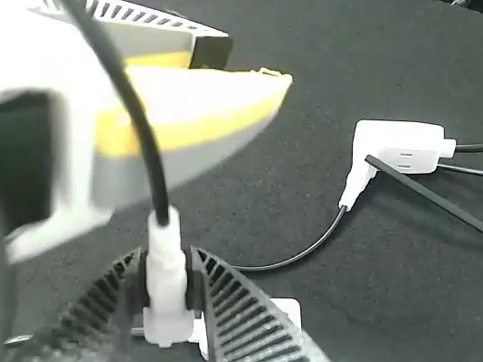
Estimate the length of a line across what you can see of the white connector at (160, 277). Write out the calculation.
Real size ≈ 1.1 cm
Edge pixels: (146, 277), (186, 277)
Size in pixels = 186 - 146 = 40 px
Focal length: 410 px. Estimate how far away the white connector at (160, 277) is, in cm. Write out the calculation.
Depth = focal length × real size / size in pixels = 410 × 1.1 / 40 = 11.3 cm
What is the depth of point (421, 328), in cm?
21.1
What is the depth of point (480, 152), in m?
0.275
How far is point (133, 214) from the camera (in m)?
0.265
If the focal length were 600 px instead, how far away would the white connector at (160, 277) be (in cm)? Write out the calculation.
Depth = focal length × real size / size in pixels = 600 × 1.1 / 40 = 16.5 cm
